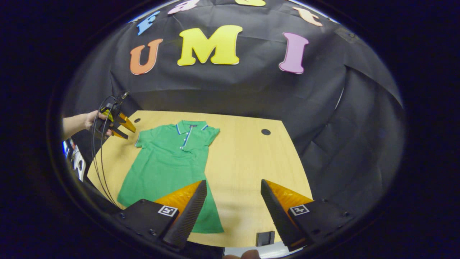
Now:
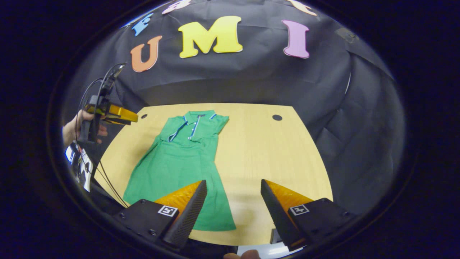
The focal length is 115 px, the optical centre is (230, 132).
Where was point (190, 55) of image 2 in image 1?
[187, 63]
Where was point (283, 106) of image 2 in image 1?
[272, 121]
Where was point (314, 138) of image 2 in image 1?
[299, 152]
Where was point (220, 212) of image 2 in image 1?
[209, 216]
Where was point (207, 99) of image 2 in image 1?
[200, 109]
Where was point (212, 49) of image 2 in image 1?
[210, 59]
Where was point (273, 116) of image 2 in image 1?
[262, 130]
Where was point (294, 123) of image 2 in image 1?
[281, 138]
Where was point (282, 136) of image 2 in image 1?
[269, 149]
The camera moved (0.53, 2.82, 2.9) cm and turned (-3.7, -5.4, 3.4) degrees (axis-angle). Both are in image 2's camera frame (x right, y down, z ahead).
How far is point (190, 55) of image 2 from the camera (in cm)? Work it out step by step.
Match in image 1: (187, 63)
Lens distortion: too large to triangulate
Depth ≈ 46.5 cm
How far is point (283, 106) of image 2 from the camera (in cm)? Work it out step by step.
Match in image 1: (272, 121)
Lens distortion: too large to triangulate
Depth ≈ 65.2 cm
